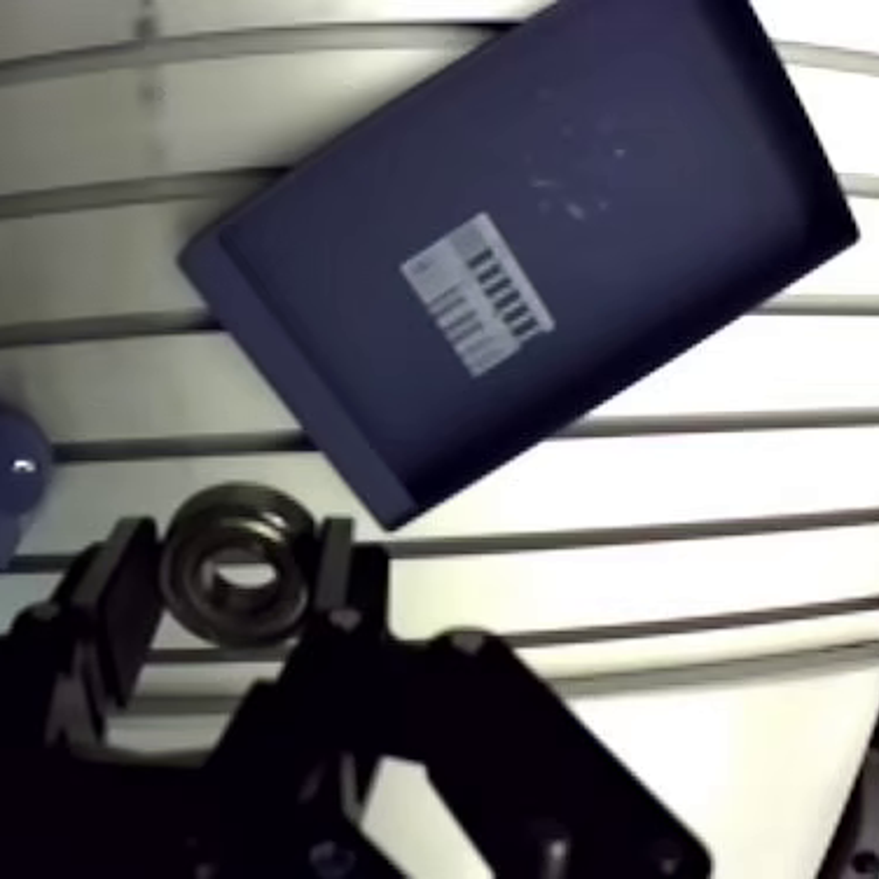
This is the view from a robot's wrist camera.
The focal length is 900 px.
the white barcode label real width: 0.035 m
